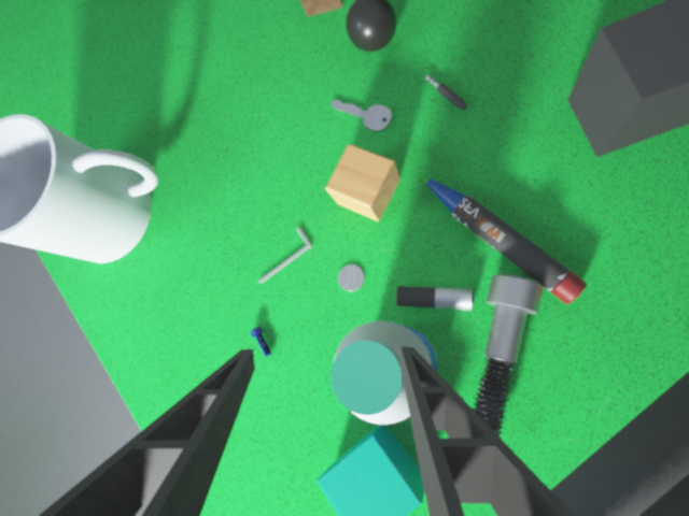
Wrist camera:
Measured from the camera, the bottle at x=376, y=370 is 0.172 m away.
The image puts the battery at x=434, y=298 at a depth of 0.279 m.
Of the bolt at x=504, y=342 and the spot at pixel x=238, y=469, the one with the larger depth is the spot at pixel x=238, y=469.
From the viewpoint of this photo, the spot at pixel x=522, y=201 is 0.290 m away.
The spot at pixel x=617, y=251 is at a depth of 0.270 m.
In this image, the depth of the coin at x=351, y=277 is roughly 0.308 m.
A straight line from the bottle at x=376, y=370 to the coin at x=351, y=277 would be 0.140 m long.
